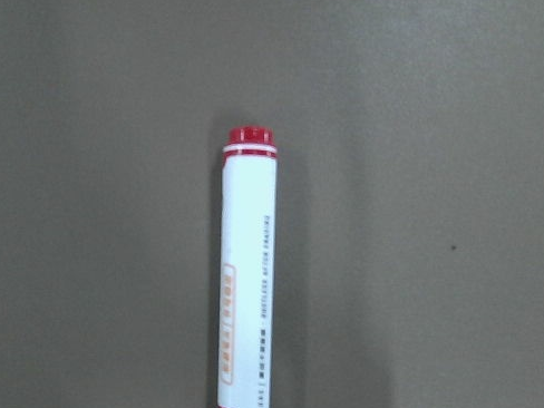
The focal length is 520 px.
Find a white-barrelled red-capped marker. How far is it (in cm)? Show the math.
Location: (251, 151)
Endpoints: (220, 327), (271, 328)
Apparent size = √((271 - 220)² + (328 - 327)²) = 51 px
True size ≈ 1.5 cm
Depth = focal length · true size / apparent size = 520 · 1.5 / 51 = 15.3 cm
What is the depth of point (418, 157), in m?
0.158
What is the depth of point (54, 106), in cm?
15.5
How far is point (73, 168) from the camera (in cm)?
15.6
